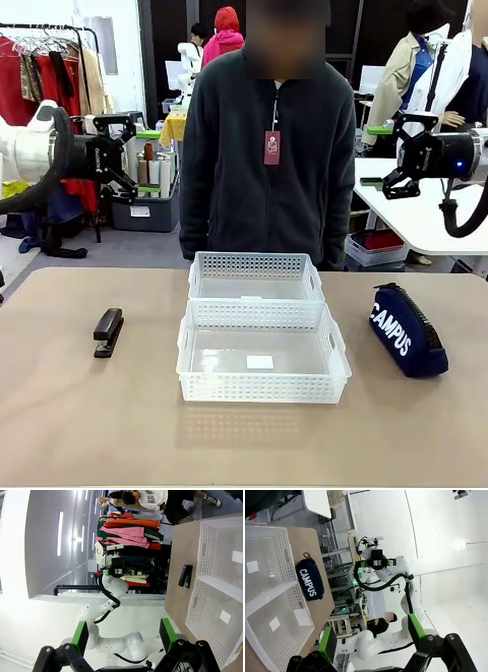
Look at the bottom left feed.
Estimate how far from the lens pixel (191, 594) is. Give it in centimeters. 50.0 cm
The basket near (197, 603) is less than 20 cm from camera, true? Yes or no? No
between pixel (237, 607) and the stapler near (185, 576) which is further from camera The stapler near (185, 576)
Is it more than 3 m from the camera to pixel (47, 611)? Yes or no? No
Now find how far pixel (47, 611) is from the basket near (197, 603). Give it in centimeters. 198.4 cm
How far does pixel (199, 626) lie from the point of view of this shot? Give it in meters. 0.495 m
